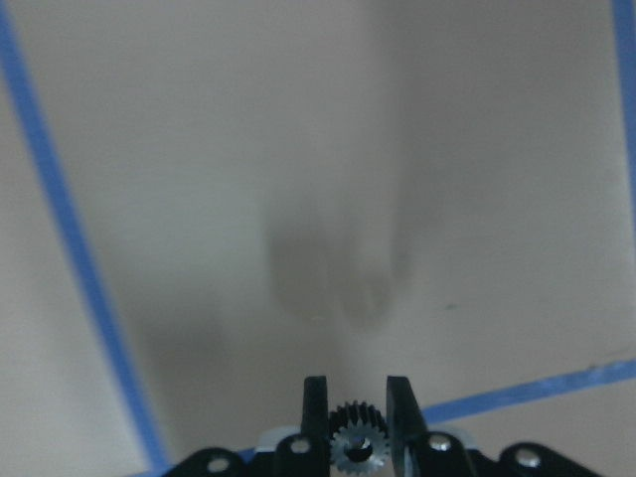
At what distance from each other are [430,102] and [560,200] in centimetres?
7.3

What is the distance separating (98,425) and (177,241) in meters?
0.10

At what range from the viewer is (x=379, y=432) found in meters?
0.14

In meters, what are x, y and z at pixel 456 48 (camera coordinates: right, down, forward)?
(0.056, -0.079, 0.189)

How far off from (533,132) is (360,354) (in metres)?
0.12

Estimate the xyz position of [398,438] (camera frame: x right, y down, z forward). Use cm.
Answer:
(2.2, 5.5, 12.7)

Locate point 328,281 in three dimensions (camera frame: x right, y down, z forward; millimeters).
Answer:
(3, 18, 205)

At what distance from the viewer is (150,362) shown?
208mm

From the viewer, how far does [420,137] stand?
0.20m

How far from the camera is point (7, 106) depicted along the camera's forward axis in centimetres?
18.3

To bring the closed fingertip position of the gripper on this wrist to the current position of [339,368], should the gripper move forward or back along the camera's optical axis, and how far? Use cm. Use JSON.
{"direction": "forward", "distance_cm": 5.3}

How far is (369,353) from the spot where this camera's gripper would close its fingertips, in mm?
54

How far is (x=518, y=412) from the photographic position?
0.22 m

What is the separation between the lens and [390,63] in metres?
0.19

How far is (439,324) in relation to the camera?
21.2 cm

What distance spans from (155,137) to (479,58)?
137mm

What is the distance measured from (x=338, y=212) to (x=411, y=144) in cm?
4.2

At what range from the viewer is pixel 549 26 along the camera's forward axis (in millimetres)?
189

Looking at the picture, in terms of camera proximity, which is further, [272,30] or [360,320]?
[360,320]

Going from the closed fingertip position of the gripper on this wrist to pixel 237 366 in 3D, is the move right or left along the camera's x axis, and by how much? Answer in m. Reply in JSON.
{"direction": "left", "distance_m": 0.051}

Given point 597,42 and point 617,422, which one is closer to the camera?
point 597,42

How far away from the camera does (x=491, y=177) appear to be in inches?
7.86

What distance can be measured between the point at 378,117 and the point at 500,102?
0.05m

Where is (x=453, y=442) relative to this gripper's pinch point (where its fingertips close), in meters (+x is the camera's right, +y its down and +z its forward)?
(0.020, -0.008, -0.047)

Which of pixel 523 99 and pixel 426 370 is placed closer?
pixel 523 99
